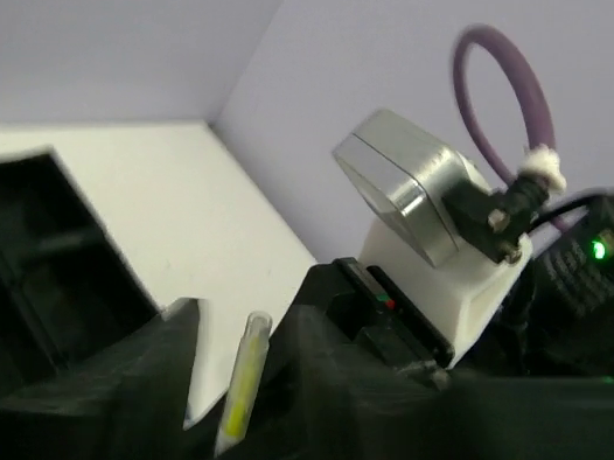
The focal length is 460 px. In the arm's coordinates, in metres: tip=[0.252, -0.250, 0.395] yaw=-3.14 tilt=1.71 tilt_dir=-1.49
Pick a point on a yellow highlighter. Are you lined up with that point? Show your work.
Yellow highlighter: at (234, 418)
Spot straight below the gripper: below the image
Offset right in the image ≈ 0.019 m
Offset up in the image ≈ -0.010 m (as if seen from straight overhead; perspective puts the point's pixel above the landing spot)
Image right, in the arm's axes = (cos(yaw), sin(yaw)) = (cos(-3.14), sin(-3.14)) = (-1.000, -0.002)
Image up, in the arm's axes = (-sin(yaw), cos(yaw)) = (0.002, -1.000)
Move = offset right · image right + offset up · image up = 0.019 · (-1.000, -0.002) + (-0.010) · (0.002, -1.000) = (-0.019, 0.010) m
Goal = tip + move = (0.252, -0.250) + (-0.019, 0.010) = (0.233, -0.240) m
Distance to move = √((-0.019)² + 0.010²) = 0.021 m
Lined up (within 0.02 m)? 0.021 ≥ 0.02, so no
